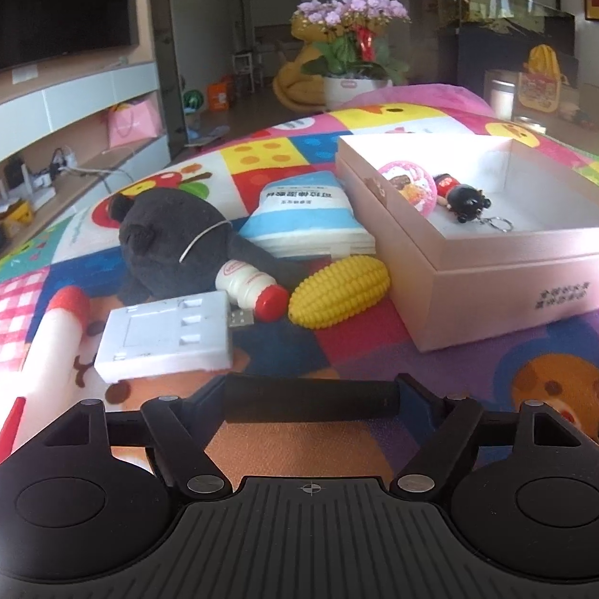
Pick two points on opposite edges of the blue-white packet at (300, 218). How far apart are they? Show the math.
Real size ≈ 7.5 cm
Edges: (243, 226), (353, 212)
Apparent size = √((353 - 243)² + (226 - 212)²) = 111 px
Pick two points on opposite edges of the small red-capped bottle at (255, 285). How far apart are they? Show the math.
Real size ≈ 2.5 cm
Edges: (241, 310), (264, 272)
Apparent size = √((264 - 241)² + (310 - 272)²) = 44 px
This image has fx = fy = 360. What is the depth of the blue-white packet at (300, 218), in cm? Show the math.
Distance from the camera = focal length · real size / apparent size = 360 · 7.5 / 111 = 24.3 cm
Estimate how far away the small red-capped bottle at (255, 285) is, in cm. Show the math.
Distance from the camera = focal length · real size / apparent size = 360 · 2.5 / 44 = 20.5 cm
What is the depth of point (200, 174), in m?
0.385
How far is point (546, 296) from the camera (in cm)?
17.1
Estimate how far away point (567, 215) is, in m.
0.251
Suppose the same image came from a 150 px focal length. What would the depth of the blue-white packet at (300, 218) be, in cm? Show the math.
Distance from the camera = focal length · real size / apparent size = 150 · 7.5 / 111 = 10.1 cm
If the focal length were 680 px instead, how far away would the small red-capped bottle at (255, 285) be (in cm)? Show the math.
Distance from the camera = focal length · real size / apparent size = 680 · 2.5 / 44 = 38.6 cm
